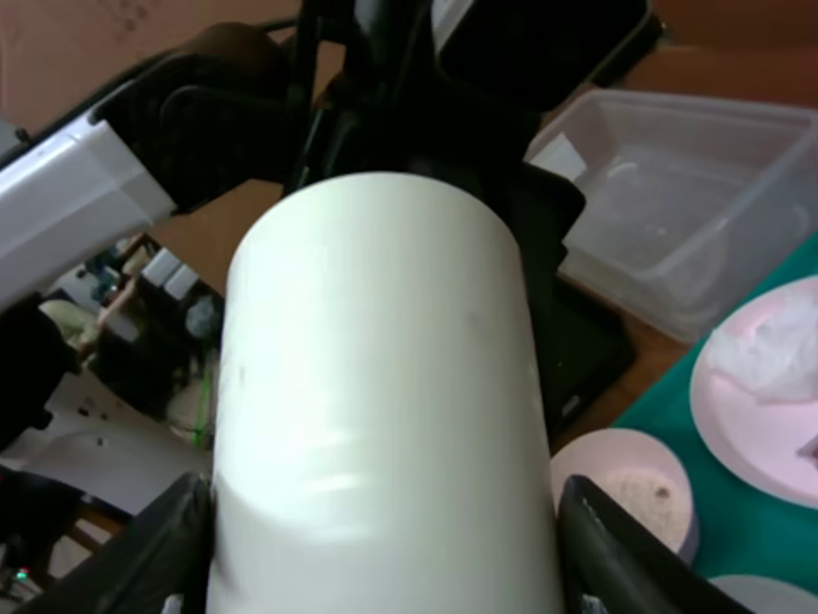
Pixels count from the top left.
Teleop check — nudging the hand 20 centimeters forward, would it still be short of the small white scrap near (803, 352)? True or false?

true

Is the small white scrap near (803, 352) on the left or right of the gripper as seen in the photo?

right

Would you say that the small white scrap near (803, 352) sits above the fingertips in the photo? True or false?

true

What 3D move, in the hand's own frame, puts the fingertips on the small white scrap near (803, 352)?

28.0 centimeters to the right, 11.1 centimeters down and 25.2 centimeters forward

